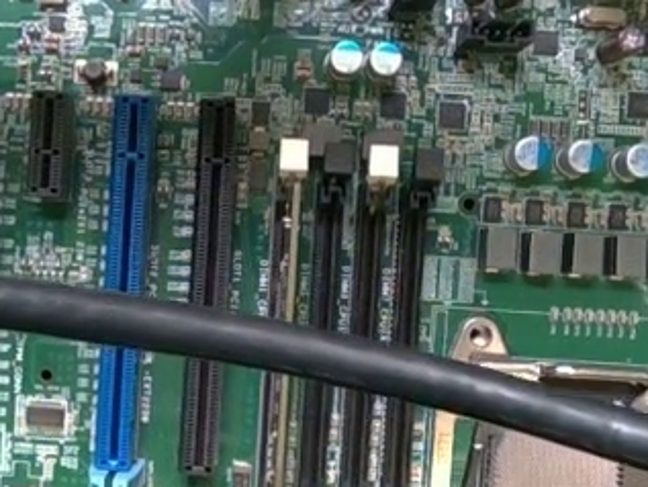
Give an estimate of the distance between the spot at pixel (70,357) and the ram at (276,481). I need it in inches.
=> 2.4 in
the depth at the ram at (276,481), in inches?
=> 7.8 in
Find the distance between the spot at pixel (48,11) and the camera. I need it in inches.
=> 7.8 in
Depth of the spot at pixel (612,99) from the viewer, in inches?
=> 8.3 in
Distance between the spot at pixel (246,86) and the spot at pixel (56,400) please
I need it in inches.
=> 3.6 in
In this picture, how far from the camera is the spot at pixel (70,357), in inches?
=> 7.7 in
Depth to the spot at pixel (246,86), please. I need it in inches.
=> 8.0 in
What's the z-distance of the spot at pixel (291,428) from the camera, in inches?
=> 7.9 in
